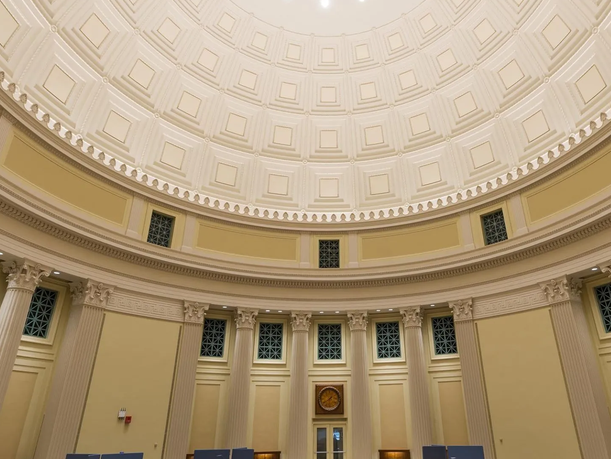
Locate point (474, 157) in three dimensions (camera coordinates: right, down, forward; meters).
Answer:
(7.94, -3.36, 20.83)

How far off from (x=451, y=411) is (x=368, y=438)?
3570 millimetres

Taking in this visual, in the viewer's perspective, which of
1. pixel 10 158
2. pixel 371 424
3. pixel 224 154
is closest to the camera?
pixel 10 158

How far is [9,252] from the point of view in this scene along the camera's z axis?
48.0ft

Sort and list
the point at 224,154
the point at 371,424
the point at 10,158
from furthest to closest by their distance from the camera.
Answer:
the point at 224,154, the point at 371,424, the point at 10,158

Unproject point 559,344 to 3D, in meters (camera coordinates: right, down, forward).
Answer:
(8.85, 4.00, 15.24)

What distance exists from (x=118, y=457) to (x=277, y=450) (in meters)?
7.65

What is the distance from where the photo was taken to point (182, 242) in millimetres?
19855

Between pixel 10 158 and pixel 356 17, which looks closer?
pixel 10 158

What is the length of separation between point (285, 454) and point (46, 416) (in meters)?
8.93

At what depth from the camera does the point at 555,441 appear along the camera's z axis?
14.6 meters

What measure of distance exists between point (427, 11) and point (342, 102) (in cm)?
582

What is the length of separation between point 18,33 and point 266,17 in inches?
419

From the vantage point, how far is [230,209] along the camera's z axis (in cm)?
2153

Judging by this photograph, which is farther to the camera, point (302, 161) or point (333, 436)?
point (302, 161)

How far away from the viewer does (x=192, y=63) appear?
846 inches

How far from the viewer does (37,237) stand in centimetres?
1563

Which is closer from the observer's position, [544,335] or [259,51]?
[544,335]

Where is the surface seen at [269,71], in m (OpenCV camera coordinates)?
(-1.70, -7.88, 23.14)

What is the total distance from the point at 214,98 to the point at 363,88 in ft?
24.6

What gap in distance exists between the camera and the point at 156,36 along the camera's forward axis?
66.9ft

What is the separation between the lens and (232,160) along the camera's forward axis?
74.3 ft

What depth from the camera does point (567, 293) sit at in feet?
50.9
